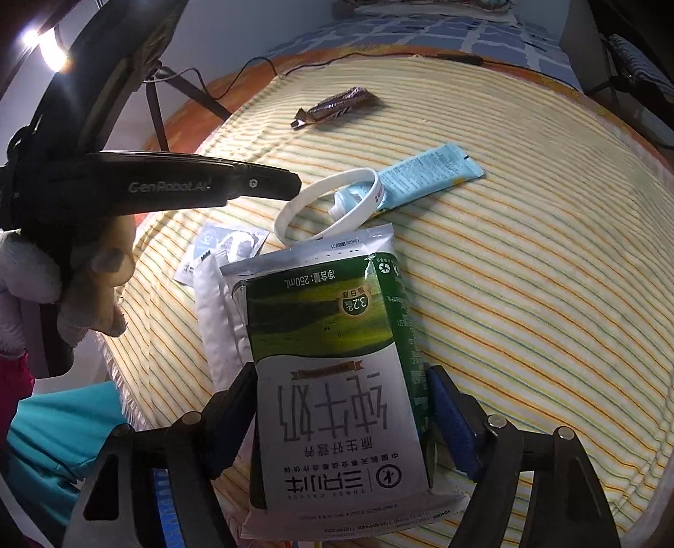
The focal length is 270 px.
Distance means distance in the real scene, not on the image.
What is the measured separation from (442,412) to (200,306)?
0.153m

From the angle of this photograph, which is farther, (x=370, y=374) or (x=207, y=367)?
(x=207, y=367)

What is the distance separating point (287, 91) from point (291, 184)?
24.6cm

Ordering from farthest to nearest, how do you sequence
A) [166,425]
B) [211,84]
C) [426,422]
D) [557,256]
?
[211,84]
[166,425]
[557,256]
[426,422]

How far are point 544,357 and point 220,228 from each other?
0.797ft

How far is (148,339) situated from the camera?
0.608 ft

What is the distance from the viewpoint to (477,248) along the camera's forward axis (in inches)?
5.40

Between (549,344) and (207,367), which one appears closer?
(549,344)

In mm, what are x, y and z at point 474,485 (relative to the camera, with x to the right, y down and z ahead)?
(67, 100, 84)

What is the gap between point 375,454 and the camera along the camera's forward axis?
0.078 m

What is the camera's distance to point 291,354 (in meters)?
0.104

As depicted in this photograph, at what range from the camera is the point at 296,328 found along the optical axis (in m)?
0.111

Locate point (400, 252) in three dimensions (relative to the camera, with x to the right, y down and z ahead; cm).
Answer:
(3.7, -1.3, 15.0)

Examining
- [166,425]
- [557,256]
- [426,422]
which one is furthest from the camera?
[166,425]

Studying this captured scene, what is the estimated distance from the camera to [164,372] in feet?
0.541

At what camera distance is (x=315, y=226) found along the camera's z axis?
175mm

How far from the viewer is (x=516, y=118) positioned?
0.571 feet

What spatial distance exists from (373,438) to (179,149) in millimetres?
502

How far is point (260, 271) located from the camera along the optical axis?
0.132 meters

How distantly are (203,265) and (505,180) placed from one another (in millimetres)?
218

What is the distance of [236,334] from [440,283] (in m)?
0.119

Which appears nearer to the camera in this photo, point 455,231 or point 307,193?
point 455,231

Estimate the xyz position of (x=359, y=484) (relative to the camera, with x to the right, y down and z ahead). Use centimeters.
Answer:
(0.8, 7.4, 7.2)
